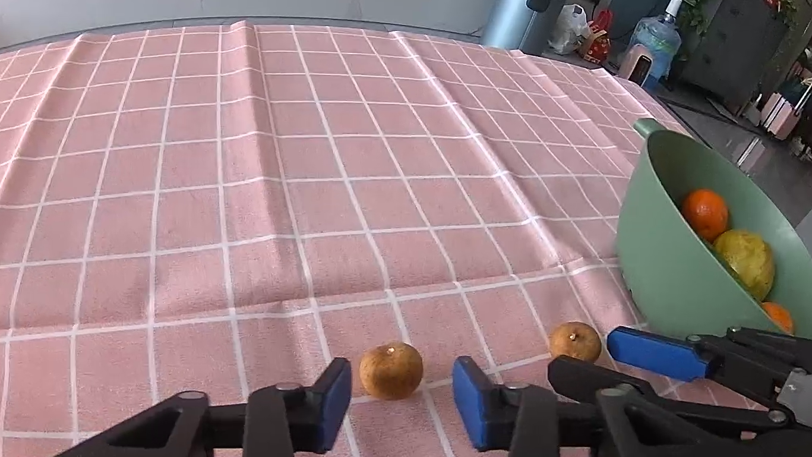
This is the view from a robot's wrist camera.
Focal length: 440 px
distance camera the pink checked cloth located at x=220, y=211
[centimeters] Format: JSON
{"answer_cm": 22.5}
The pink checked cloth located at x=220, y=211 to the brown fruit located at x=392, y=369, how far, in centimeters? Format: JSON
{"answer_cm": 12.9}
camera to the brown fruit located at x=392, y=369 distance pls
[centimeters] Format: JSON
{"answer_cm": 17.1}
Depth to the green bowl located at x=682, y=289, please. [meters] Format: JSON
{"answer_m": 0.205}
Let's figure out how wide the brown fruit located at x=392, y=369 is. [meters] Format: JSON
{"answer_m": 0.026}
